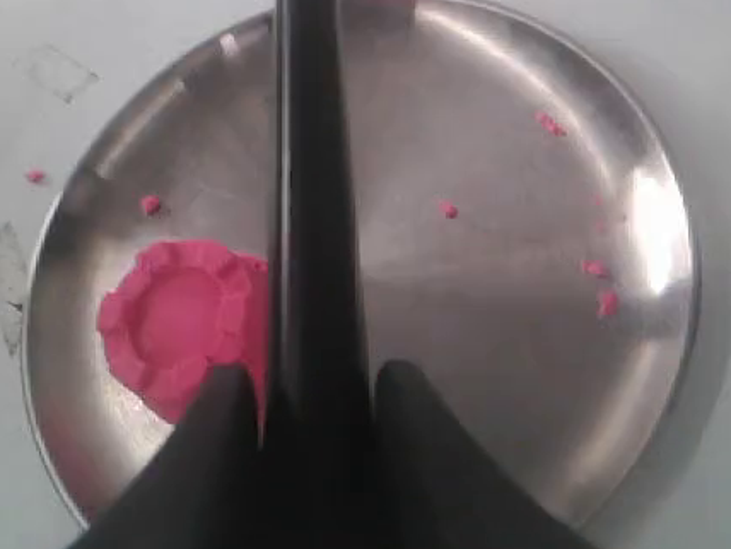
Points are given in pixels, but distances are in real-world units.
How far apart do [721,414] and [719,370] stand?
0.050 feet

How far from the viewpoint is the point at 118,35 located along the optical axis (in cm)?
43.6

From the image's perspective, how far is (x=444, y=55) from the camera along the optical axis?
1.218 ft

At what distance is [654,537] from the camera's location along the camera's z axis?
0.948 feet

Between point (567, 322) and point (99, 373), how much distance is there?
18.8 cm

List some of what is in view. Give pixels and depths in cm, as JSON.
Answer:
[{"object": "black knife", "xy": [313, 192], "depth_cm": 12.3}, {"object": "pink dough", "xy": [181, 320], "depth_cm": 31.1}]

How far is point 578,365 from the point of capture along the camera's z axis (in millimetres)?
310

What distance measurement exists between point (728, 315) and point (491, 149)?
0.11m

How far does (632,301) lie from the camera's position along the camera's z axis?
1.025 ft

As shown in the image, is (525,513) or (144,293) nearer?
(525,513)

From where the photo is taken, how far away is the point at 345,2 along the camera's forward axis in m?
0.39

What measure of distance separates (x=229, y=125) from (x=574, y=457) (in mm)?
206

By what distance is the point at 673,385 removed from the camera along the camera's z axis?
29.9 cm

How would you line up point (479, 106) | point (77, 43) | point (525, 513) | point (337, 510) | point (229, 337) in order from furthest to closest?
point (77, 43) > point (479, 106) > point (229, 337) > point (337, 510) > point (525, 513)

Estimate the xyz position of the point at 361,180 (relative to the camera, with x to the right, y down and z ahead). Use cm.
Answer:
(-0.2, -4.0, 35.9)

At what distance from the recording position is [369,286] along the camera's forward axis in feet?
1.11

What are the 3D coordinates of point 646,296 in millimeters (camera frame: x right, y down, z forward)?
(99, 7, 312)

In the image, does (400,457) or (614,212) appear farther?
(614,212)
